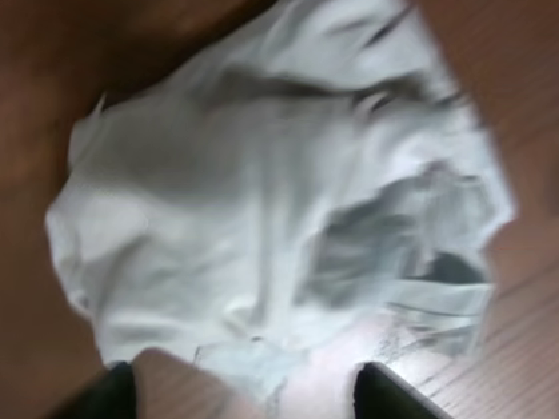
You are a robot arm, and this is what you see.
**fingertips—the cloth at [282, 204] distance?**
approx. 97 mm

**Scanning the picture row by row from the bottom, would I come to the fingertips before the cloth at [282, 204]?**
yes

